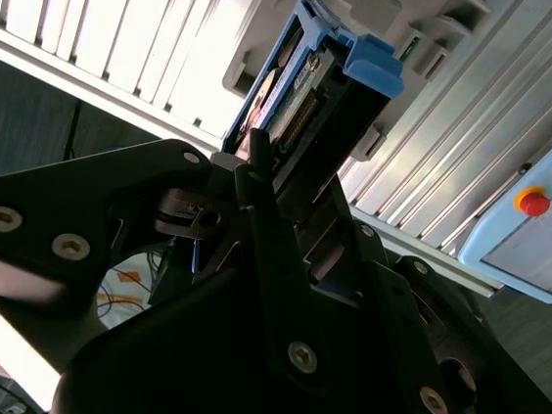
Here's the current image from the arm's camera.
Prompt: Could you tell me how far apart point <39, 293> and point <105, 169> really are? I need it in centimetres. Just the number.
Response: 3.5

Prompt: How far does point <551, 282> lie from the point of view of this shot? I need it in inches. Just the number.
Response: 23.3

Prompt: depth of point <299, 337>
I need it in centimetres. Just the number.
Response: 7.2

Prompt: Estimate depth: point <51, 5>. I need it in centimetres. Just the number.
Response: 40.2

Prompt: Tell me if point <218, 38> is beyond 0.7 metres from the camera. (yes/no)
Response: No

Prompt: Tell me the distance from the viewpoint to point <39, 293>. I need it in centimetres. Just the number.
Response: 6.6

